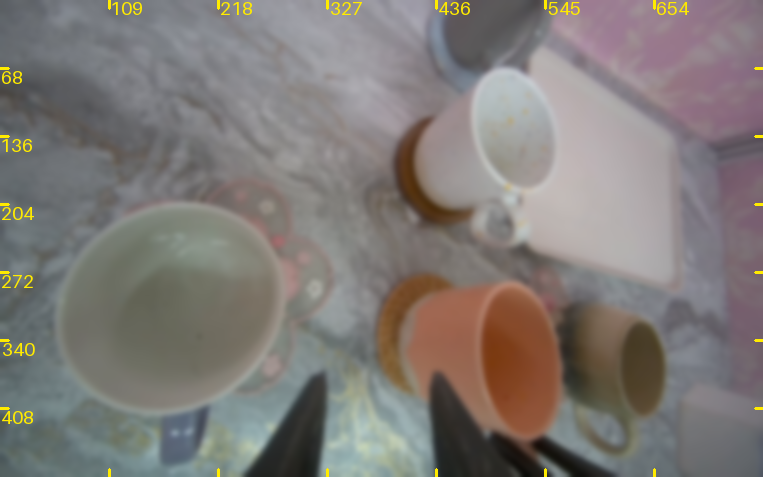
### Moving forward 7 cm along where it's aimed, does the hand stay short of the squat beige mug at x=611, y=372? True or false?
true

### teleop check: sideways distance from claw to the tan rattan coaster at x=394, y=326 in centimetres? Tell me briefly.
Should be 1.7 cm right.

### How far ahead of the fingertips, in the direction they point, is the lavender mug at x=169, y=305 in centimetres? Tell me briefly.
About 9.0 cm along the axis.

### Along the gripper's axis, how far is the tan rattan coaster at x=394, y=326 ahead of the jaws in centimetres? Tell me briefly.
That'd be 12.6 cm.

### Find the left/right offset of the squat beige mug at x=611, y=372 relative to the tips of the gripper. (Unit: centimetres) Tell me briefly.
20.7 cm right, roughly.

